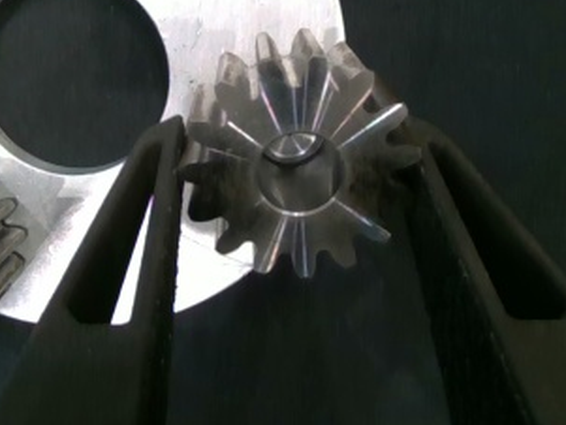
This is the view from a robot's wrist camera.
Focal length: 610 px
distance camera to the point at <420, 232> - 10.4 cm
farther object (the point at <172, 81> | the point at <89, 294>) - The point at <172, 81>
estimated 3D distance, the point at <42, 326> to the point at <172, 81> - 8.7 cm
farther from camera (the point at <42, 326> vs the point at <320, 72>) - The point at <320, 72>
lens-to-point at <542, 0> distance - 15.4 cm
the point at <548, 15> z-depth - 15.5 cm
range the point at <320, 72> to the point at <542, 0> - 8.2 cm
